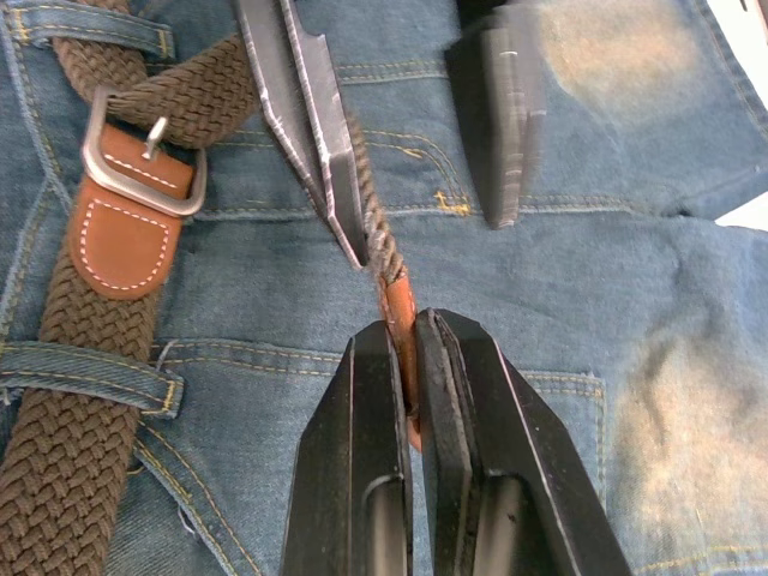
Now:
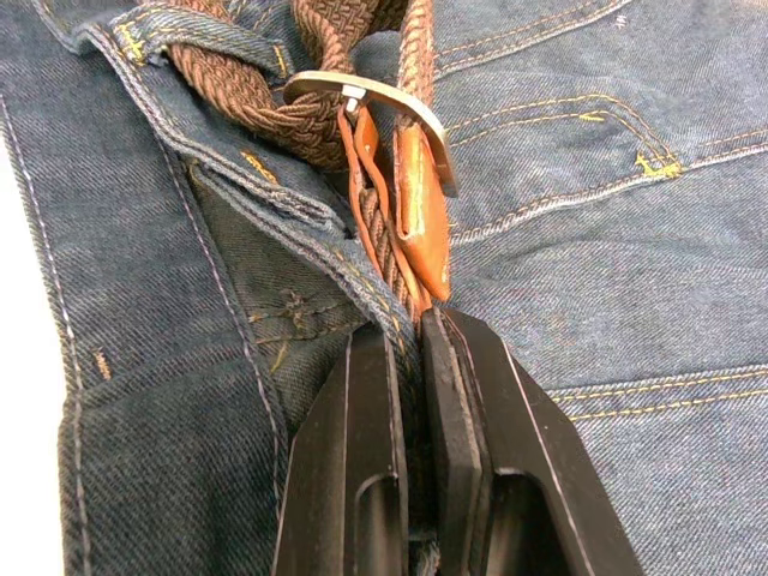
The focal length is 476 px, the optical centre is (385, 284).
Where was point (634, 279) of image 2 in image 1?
hidden
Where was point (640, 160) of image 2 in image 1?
[438, 195]
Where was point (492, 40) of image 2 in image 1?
[357, 70]
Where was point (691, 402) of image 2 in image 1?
hidden
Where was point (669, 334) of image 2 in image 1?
hidden
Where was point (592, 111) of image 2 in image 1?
[413, 148]
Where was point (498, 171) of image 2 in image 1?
hidden
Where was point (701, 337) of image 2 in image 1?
hidden
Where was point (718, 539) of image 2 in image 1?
hidden
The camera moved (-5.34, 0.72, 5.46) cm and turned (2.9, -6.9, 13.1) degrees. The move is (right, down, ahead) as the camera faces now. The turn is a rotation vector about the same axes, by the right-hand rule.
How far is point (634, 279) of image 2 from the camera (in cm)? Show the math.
Same point in image 1: hidden, so can't triangulate
Depth: about 16.2 cm
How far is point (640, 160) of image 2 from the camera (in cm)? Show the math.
Same point in image 1: (438, 195)
Lens distortion: small
Without the rotation = (438, 195) rotated by (-2.9, 6.9, -13.1) degrees = (477, 202)
Disparity in x = 477 - 640 = -163 px
Pixels from centre = 477 - 385 = 92 px
Depth = (focal length * move right - pixels from centre * move ahead) / disparity = (476 * (-5.34) - 92 * 5.46) / (-163) = (-2541.84 - 502.32) / (-163) = -3044.16 / (-163) = 18.7 cm
